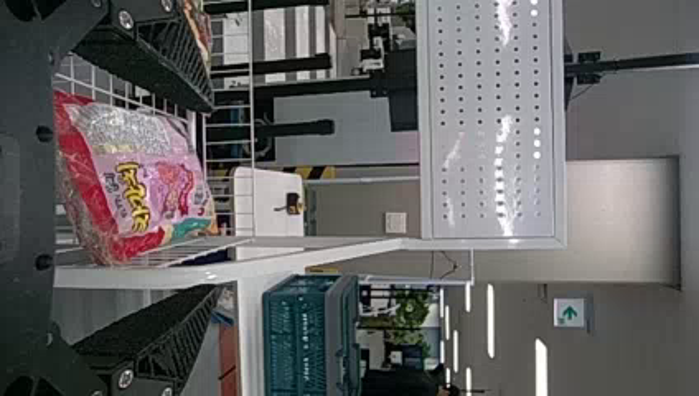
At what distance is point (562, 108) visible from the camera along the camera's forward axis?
0.472 metres

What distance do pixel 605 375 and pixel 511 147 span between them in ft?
9.261

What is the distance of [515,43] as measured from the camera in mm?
481

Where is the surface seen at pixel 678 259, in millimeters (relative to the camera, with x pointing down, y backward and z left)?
(340, -1902, -1733)

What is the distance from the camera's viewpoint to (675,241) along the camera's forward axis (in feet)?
6.252

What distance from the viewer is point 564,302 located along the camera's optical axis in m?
2.828

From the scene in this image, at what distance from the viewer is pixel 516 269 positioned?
2049mm

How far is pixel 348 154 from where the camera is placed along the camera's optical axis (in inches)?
86.31

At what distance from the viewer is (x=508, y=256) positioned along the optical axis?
6.742ft

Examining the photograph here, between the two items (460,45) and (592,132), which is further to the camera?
(592,132)

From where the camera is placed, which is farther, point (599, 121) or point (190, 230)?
point (599, 121)

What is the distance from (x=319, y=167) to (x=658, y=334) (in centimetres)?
219.3

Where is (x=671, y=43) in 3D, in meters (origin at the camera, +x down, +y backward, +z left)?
(-0.851, -1.982, -1.765)

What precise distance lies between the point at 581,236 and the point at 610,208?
0.219 meters

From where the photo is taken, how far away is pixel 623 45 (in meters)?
2.312

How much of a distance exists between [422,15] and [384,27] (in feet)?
29.061

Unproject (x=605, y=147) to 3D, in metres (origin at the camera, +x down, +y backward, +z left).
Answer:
(-0.333, -2.426, -1.716)

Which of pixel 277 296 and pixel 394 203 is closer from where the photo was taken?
pixel 277 296

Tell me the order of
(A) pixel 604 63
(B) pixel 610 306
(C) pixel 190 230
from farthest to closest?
(B) pixel 610 306 → (A) pixel 604 63 → (C) pixel 190 230

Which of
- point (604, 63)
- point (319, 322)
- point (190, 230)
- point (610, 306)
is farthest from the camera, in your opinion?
point (610, 306)

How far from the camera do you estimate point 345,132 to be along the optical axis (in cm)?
219.1

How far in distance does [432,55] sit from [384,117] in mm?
1698

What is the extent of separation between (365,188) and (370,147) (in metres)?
0.252
